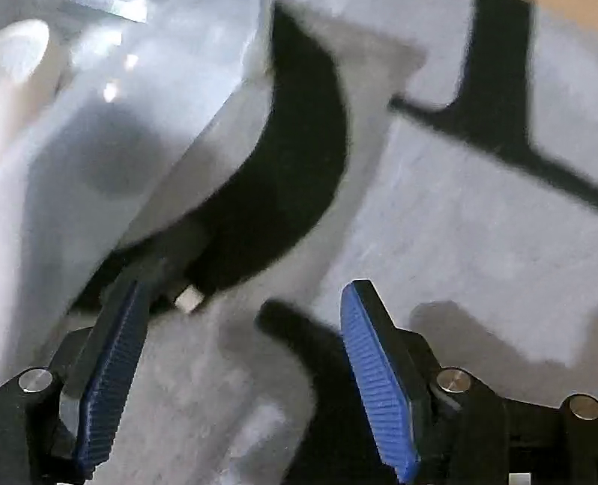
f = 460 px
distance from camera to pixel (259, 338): 14.8cm
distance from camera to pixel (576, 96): 21.5cm
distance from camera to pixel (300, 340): 14.9cm
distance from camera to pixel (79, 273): 14.2cm
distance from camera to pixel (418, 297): 16.0cm
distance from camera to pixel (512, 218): 17.9cm
